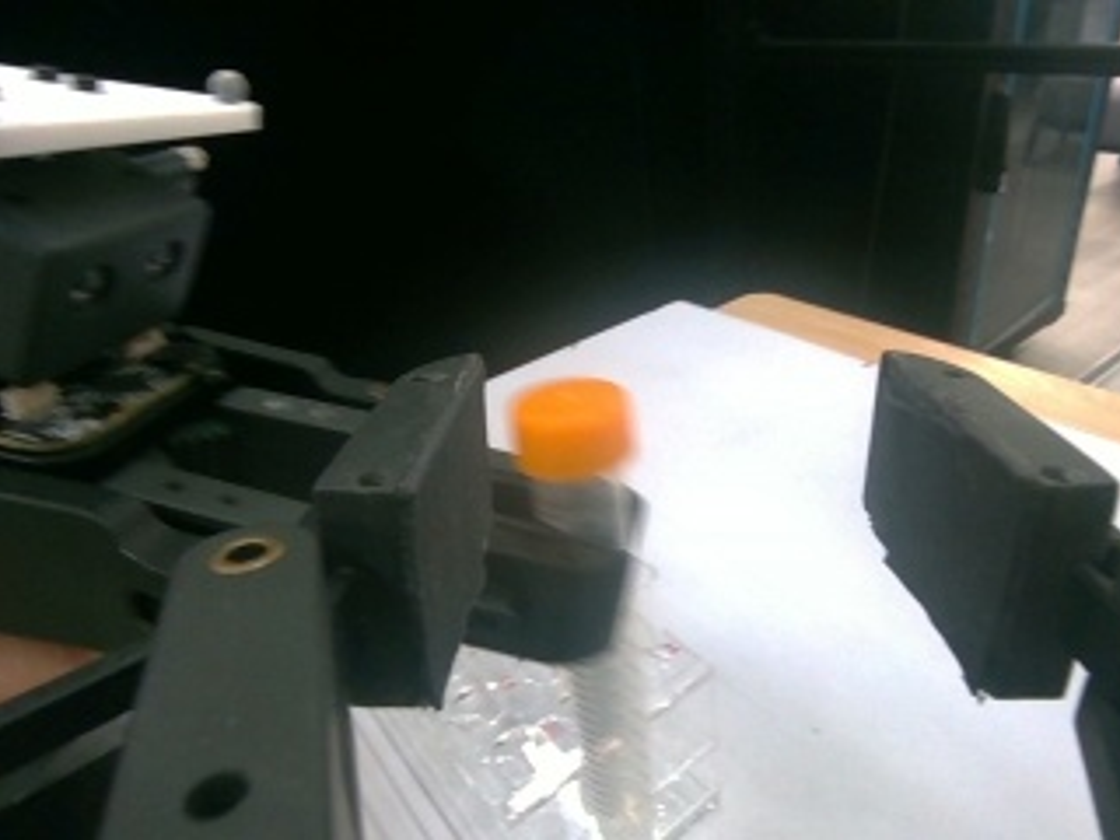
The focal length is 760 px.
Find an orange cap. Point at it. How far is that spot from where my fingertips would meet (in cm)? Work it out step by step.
Where the fingertips would meet: pixel (686, 464), depth ≈ 11.2 cm
Orange cap: pixel (572, 411), depth ≈ 13.1 cm
Ahead = object depth - fingertip depth = 13.1 - 11.2 = 1.9 cm
Right of the fingertips ≈ -1.8 cm
Down from the fingertips ≈ -0.8 cm
Straight-line distance = sqrt(ahead^2 + right^2 + down^2) = sqrt(1.9^2 + (-1.8)^2 + (-0.8)^2) = 2.7 cm
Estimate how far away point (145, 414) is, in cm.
14.5
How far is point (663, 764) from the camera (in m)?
0.290
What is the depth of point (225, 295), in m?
0.898
